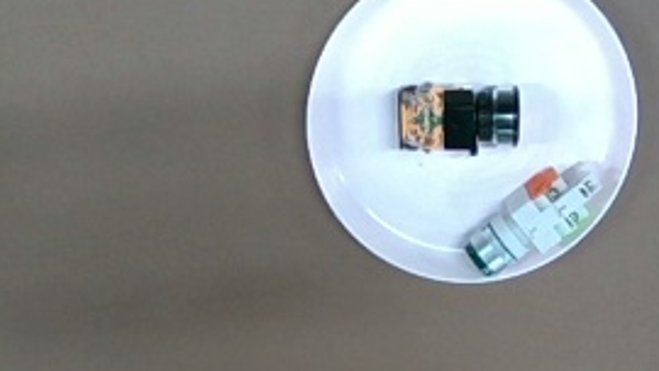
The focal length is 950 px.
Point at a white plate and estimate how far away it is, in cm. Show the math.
Pixel: (474, 20)
Edges: (308, 118), (635, 118)
Span in the image = 635 - 308 = 327 px
Real span ≈ 18.4 cm
Depth = focal length · real span / span in the image = 950 · 18.4 / 327 = 53.5 cm
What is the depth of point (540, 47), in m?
0.524
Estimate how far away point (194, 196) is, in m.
0.565
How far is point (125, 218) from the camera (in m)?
0.571
